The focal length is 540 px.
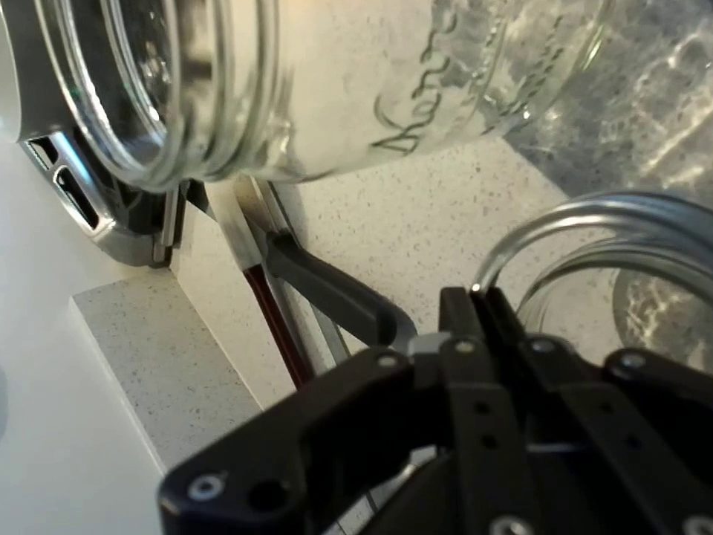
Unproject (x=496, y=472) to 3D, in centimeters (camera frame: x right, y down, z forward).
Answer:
(2.1, 3.0, 7.9)

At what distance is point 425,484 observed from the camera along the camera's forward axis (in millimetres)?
88

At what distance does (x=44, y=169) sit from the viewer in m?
0.629

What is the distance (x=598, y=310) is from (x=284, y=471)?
19.1 cm

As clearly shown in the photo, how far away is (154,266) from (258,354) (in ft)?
0.618

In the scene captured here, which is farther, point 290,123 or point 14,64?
point 14,64

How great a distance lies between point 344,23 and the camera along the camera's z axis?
12.1 cm

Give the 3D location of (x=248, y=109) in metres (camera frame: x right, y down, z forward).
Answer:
(-0.023, -0.034, 0.119)

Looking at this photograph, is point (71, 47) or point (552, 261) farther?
point (552, 261)

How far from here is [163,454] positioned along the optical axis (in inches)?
19.29

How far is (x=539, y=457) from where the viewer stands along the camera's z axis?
9.4cm

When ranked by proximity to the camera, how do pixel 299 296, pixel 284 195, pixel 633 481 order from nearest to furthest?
pixel 633 481 < pixel 284 195 < pixel 299 296

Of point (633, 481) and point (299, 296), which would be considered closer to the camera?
point (633, 481)

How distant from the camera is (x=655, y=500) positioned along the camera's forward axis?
0.238ft

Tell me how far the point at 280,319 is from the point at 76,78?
0.302 metres

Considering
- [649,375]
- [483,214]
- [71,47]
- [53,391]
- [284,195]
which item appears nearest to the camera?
[649,375]

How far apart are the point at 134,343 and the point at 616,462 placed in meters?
0.536

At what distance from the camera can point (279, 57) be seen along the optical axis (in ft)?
0.377

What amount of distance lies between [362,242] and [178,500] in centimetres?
27.5

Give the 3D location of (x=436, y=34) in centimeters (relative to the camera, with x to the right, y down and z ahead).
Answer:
(2.0, -5.8, 13.6)

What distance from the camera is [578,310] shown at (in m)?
0.246

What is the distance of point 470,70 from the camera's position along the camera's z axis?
0.502 ft

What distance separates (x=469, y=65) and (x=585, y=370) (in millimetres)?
87
